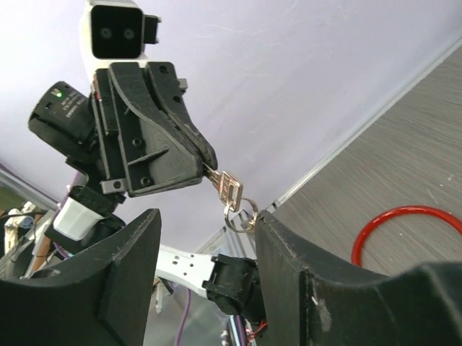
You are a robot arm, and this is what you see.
**Does the key appear on the left or right relative to the tool tip?**
Right.

**Given the gripper's current pointing direction, how far ahead of the fingertips is the key? Give it in mm.**
13 millimeters.

